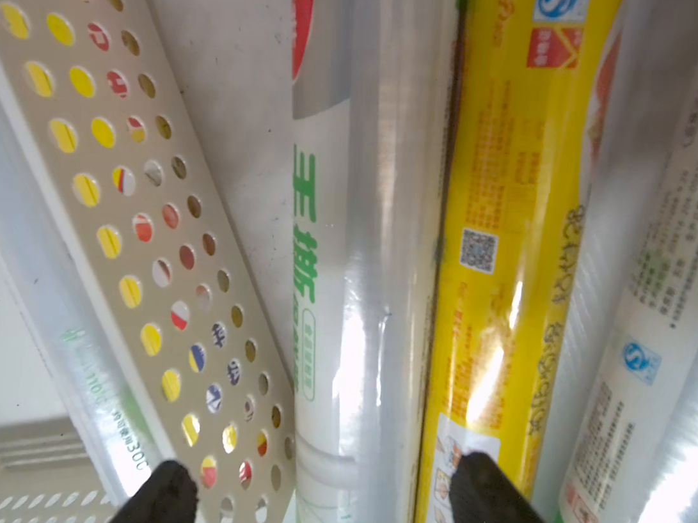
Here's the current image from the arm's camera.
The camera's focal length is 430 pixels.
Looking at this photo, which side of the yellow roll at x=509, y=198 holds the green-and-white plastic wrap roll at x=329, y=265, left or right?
Left

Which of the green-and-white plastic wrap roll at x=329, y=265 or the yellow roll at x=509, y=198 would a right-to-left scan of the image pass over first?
The yellow roll

